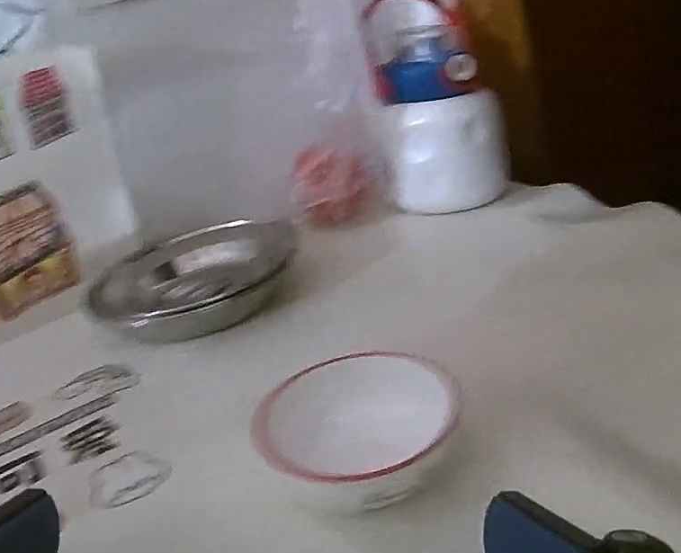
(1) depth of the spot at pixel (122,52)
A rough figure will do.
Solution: Roughly 52 cm
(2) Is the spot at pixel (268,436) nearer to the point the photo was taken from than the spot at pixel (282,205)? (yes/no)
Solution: Yes
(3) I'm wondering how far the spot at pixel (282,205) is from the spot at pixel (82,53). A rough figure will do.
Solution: Roughly 24 cm
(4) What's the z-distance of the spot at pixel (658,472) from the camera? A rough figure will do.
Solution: Roughly 25 cm
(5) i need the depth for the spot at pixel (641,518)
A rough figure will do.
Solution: Roughly 23 cm
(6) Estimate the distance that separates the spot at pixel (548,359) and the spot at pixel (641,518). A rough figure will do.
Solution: Roughly 13 cm
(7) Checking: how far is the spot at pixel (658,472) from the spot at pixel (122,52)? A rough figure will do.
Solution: Roughly 49 cm
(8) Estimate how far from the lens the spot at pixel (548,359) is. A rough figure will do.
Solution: Roughly 35 cm
